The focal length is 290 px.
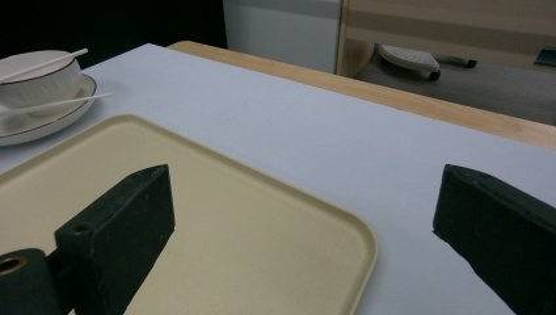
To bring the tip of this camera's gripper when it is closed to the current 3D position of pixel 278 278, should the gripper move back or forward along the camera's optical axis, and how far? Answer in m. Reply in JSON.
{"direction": "forward", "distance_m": 0.105}

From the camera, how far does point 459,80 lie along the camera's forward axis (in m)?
1.632

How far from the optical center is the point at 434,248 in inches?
9.19

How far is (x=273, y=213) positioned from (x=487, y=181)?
0.665 ft

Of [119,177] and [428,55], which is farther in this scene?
[428,55]

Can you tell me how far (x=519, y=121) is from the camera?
39.0 centimetres

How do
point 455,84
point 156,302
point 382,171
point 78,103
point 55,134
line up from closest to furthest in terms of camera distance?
point 156,302, point 382,171, point 55,134, point 78,103, point 455,84

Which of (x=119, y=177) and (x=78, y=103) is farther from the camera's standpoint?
(x=78, y=103)

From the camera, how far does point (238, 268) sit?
0.225 m

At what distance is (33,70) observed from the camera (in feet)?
1.363

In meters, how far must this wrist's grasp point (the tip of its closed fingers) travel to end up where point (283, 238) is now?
0.146

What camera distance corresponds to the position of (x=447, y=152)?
32.4 cm

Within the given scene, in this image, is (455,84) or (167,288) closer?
(167,288)

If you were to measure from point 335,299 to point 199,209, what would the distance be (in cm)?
14.3

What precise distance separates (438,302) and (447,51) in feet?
4.272

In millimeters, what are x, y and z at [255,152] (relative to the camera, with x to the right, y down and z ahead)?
(-26, -5, 334)

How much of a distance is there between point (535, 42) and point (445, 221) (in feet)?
4.558

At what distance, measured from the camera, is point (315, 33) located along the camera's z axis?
4.653 ft

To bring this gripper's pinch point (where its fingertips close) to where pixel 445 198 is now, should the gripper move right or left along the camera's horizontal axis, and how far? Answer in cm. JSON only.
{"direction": "right", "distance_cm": 4.2}

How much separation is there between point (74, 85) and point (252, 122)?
25.1 cm

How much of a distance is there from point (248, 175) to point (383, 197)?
0.137 meters

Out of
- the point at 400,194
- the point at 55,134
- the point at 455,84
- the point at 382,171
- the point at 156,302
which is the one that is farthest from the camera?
the point at 455,84

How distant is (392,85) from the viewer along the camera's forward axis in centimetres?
162.2

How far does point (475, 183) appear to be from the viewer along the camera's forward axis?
0.250 feet

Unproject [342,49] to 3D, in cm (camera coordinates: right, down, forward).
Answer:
(32.4, -53.5, 141.1)

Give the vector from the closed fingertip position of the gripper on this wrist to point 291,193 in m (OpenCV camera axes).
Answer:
(0.005, 0.029, 0.164)

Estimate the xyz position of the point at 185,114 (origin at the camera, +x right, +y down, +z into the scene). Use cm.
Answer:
(-13.0, -6.0, 40.2)
